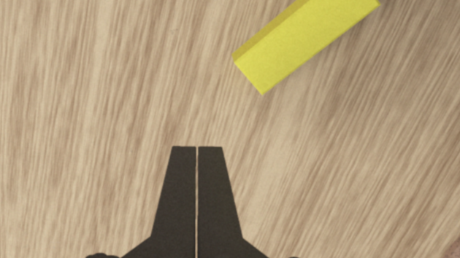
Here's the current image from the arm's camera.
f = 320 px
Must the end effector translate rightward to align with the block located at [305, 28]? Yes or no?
yes

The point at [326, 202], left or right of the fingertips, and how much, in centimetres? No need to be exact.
right 8 cm

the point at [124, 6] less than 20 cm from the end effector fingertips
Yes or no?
yes

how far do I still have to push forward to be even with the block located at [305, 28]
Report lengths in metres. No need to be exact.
0.05 m

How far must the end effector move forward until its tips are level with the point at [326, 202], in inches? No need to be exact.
3 in

